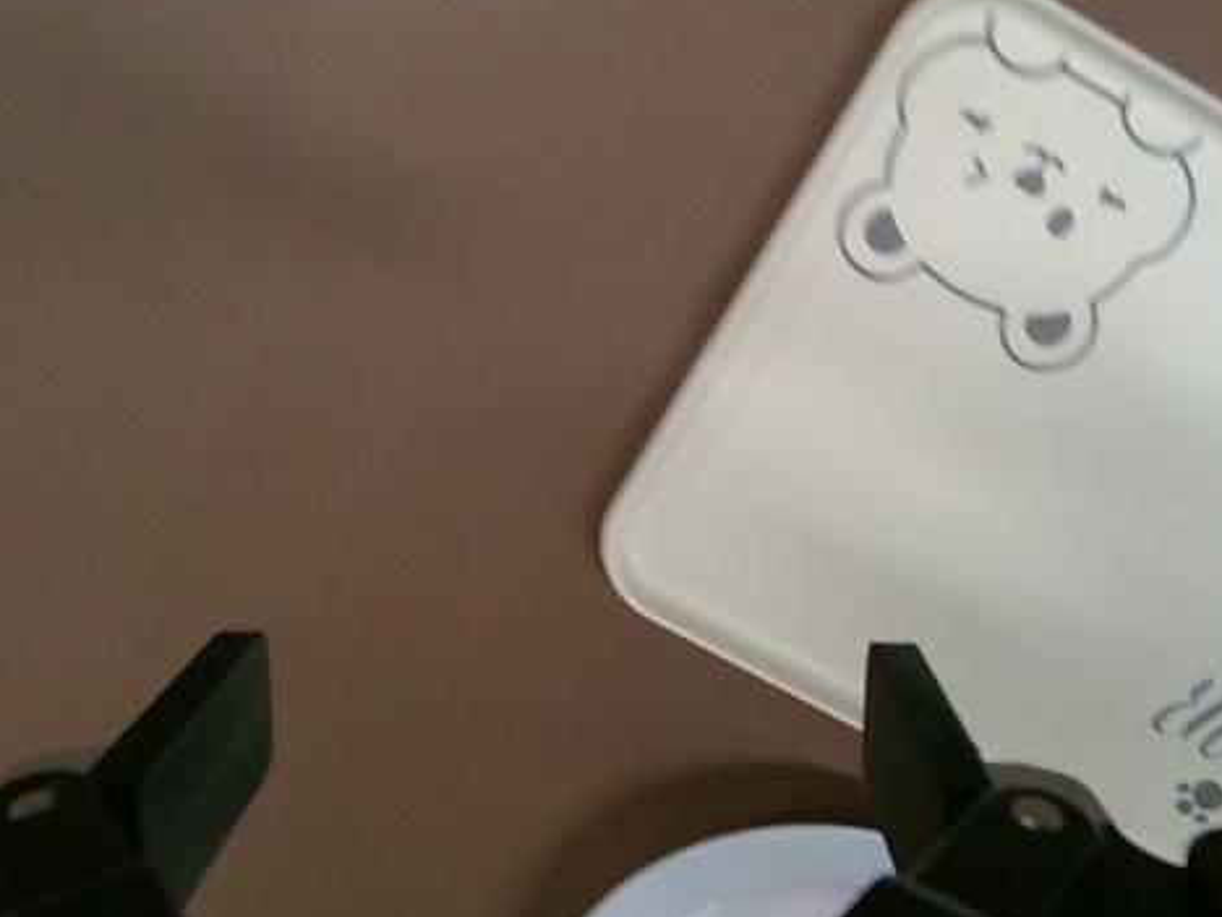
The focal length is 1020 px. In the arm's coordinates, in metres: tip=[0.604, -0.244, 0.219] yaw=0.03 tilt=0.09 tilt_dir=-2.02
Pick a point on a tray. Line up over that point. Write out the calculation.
Tray: at (1069, 401)
Spot straight below the gripper: (630, 378)
Offset right in the picture ≈ 0.163 m
Offset up in the picture ≈ -0.010 m
Picture right, in the arm's axes = (cos(yaw), sin(yaw)) = (cos(0.03), sin(0.03)) = (1.000, 0.030)
Picture up, in the arm's axes = (-sin(yaw), cos(yaw)) = (-0.030, 1.000)
Move = offset right · picture right + offset up · picture up = 0.163 · (1.000, 0.030) + (-0.010) · (-0.030, 1.000) = (0.163, -0.005) m
Goal = tip + move = (0.604, -0.244) + (0.163, -0.005) = (0.767, -0.249) m
Length of the move = √(0.163² + (-0.005)²) = 0.163 m
Lined up already (within 0.02 m)? 0.163 ≥ 0.02, so no
